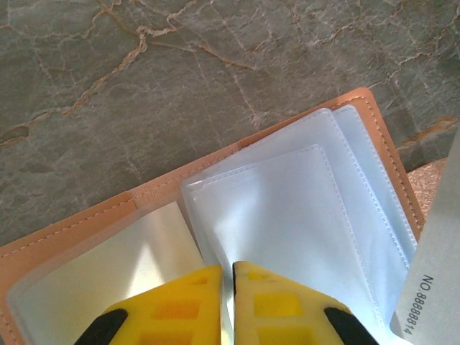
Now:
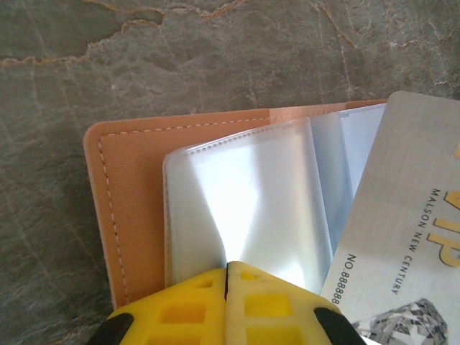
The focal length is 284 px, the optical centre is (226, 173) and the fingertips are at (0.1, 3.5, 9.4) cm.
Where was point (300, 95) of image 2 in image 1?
[189, 148]
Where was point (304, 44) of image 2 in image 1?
[182, 93]
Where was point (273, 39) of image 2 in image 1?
[144, 103]
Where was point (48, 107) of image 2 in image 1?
out of view
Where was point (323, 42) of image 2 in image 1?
[208, 81]
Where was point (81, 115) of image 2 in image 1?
out of view
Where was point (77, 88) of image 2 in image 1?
out of view
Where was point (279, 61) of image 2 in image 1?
[156, 122]
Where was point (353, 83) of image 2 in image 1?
[260, 110]
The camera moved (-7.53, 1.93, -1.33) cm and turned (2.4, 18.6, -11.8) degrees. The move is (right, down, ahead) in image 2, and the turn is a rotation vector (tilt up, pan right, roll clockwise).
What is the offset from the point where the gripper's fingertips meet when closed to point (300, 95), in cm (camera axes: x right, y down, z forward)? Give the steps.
Match in image 1: (189, 148)
Lens distortion: small
Without the rotation = (189, 148) rotated by (-2.4, -18.6, 11.8) degrees = (94, 140)
Shift in x = 94 − 300 = -206 px
Pixels from centre = 94 − 226 = -132 px
Depth = (focal length × move right − pixels from centre × move ahead) ÷ shift = (284 × (-7.53) − (-132) × (-1.33)) ÷ (-206) = (-2138.52 − 175.56) ÷ (-206) = -2314.08 ÷ (-206) = 11.2 cm
Right of the camera = (x − centre x) × depth ÷ focal length = (300 − 226) × 11.2 ÷ 284 = 2.9 cm
Down from the camera = (y − centre y) × depth ÷ focal length = (95 − 173) × 11.2 ÷ 284 = -3.1 cm
From the fingertips = (right, down, depth) − fingertips = (2.9, -3.1, 11.2) − (0.1, 3.5, 9.4) = (2.8, -6.6, 1.8) cm
Between the fingers? no
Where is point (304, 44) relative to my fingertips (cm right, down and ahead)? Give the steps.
Match in image 1: (182, 93)
Lens distortion: small
Without the rotation = (182, 93) rotated by (-2.4, -18.6, 11.8) degrees = (99, 80)
Shift in x = 99 − 304 = -205 px
Pixels from centre = 99 − 226 = -127 px
Depth = (focal length × move right − pixels from centre × move ahead) ÷ shift = (284 × (-7.53) − (-127) × (-1.33)) ÷ (-205) = (-2138.52 − 168.91) ÷ (-205) = -2307.43 ÷ (-205) = 11.3 cm
Right of the camera = (x − centre x) × depth ÷ focal length = (304 − 226) × 11.3 ÷ 284 = 3.1 cm
Down from the camera = (y − centre y) × depth ÷ focal length = (44 − 173) × 11.3 ÷ 284 = -5.1 cm
From the fingertips = (right, down, depth) − fingertips = (3.1, -5.1, 11.3) − (0.1, 3.5, 9.4) = (3.0, -8.6, 1.9) cm
Between the fingers? no
